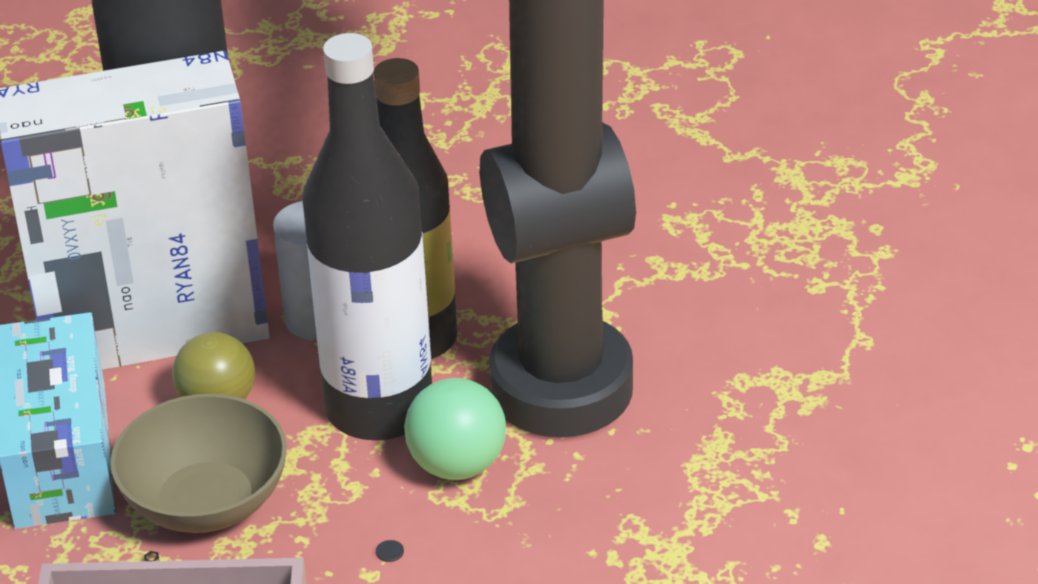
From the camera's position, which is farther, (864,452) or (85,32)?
(85,32)

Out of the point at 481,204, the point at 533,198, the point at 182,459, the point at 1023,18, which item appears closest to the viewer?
the point at 533,198

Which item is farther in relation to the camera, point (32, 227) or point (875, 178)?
point (875, 178)

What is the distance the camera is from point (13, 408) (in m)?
1.696

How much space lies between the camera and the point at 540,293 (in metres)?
1.700

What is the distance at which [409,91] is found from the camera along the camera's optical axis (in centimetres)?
169.0

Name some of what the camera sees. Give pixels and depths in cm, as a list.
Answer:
- coin (389, 551): 167.8 cm

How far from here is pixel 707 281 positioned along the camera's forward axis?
1878mm

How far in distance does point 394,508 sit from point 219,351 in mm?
165

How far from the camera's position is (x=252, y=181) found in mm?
1986

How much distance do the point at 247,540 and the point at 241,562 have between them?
0.224ft

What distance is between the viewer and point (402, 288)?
168.4cm

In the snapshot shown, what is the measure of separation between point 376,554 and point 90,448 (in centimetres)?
19.8

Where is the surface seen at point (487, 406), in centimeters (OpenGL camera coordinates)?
(-2.1, -7.6, -169.7)

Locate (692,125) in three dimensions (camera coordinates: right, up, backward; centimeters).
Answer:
(13.6, 13.1, -202.3)

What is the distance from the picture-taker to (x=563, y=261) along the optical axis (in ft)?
5.508

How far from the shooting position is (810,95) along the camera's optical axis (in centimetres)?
204.9

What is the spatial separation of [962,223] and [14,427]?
0.717 m
